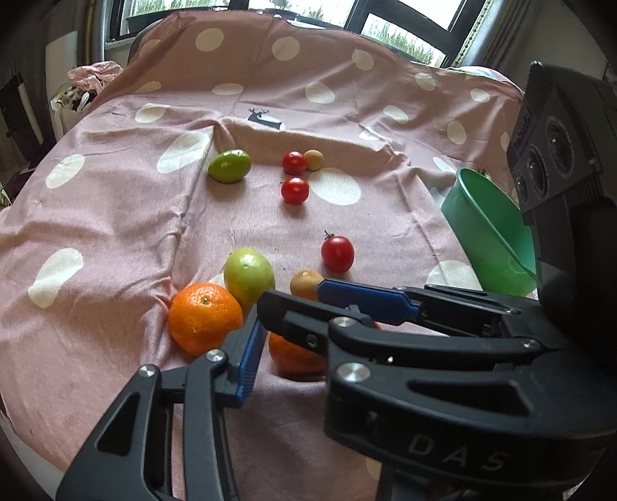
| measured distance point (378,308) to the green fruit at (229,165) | 19.2 cm. |
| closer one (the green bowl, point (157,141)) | The green bowl. |
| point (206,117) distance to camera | 25.2 cm. |
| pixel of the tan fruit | (314,159) |
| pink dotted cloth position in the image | (115,215) |
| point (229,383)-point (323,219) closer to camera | Point (229,383). |
